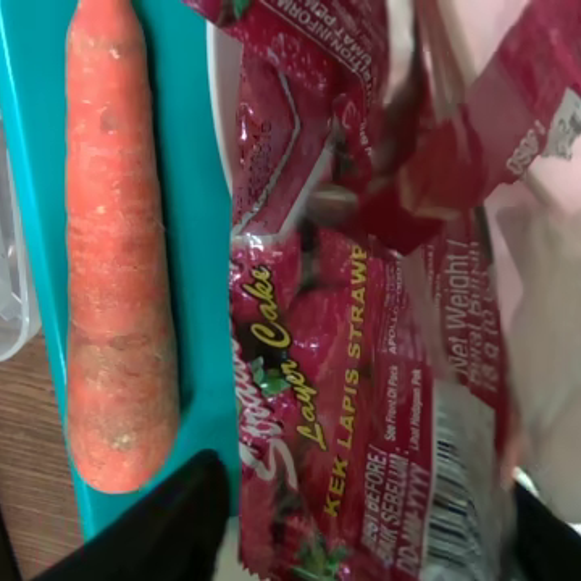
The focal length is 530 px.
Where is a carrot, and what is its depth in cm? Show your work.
Position in the image: (121, 362)
Endpoints: (68, 246), (163, 246)
Span in the image = 163 - 68 = 95 px
Real span: about 2.1 cm
Depth = focal length * real span / span in the image = 530 * 2.1 / 95 = 11.7 cm
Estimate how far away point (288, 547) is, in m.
0.10
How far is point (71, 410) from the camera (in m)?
0.13
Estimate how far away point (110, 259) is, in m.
0.12
